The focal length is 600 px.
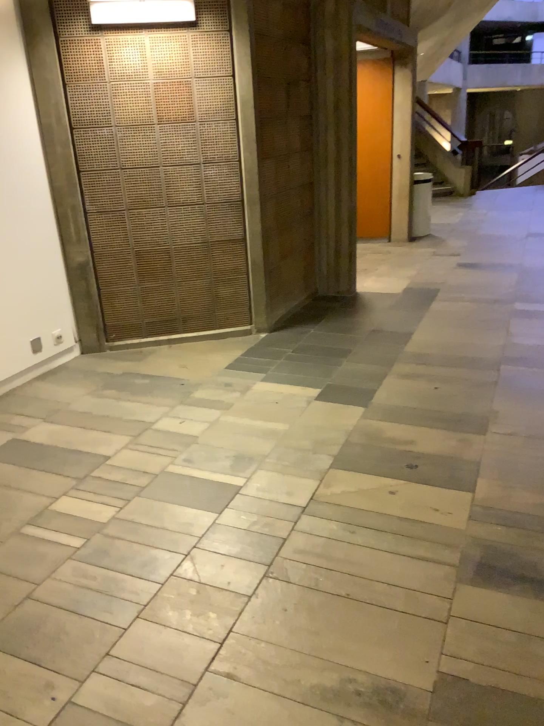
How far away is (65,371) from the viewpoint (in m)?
3.88

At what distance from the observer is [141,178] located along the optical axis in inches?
153

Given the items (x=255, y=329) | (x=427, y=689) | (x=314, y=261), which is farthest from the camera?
(x=314, y=261)

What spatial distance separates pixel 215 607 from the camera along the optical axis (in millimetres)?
1910

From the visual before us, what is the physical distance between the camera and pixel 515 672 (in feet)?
5.34

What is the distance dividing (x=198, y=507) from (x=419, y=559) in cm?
88

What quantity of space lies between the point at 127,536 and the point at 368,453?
1116mm

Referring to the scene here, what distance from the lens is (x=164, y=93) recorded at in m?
3.75

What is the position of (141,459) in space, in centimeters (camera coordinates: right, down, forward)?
(-60, 48, 280)

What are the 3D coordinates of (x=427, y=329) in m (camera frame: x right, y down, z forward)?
(1.12, -0.19, 4.31)

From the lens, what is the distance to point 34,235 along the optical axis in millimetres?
3652

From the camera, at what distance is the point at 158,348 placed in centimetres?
418

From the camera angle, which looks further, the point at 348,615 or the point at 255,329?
the point at 255,329

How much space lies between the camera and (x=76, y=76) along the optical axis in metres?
3.61

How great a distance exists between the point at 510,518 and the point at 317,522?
71cm

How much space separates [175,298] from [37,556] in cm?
233

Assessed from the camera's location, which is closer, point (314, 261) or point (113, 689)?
point (113, 689)

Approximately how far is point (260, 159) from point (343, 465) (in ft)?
8.38

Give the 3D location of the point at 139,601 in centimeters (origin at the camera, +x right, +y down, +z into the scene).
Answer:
(-43, 79, 194)

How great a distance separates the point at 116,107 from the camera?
372 centimetres

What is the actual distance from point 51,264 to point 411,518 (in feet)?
8.83

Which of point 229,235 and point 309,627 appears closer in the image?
point 309,627

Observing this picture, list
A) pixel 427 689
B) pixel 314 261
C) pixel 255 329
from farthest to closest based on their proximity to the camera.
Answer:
pixel 314 261, pixel 255 329, pixel 427 689
